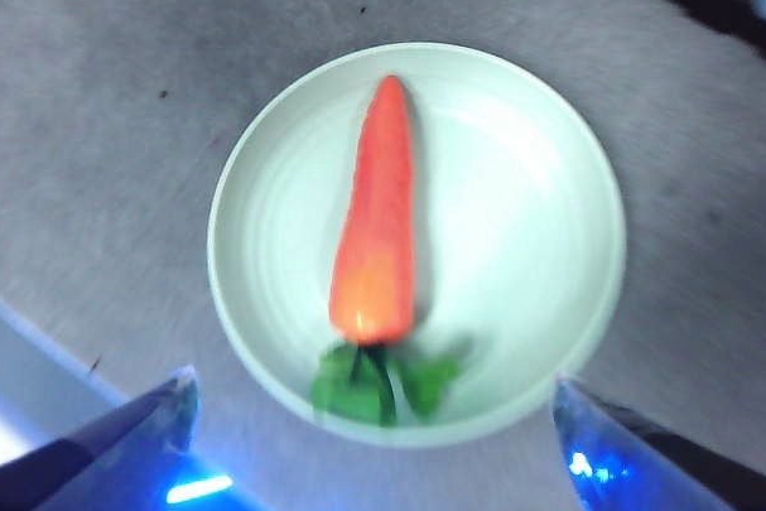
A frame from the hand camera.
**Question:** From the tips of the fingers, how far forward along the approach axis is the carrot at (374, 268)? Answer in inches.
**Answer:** 4.9 in

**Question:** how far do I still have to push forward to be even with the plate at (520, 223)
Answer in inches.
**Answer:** 6.4 in

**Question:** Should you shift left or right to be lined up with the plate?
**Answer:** right

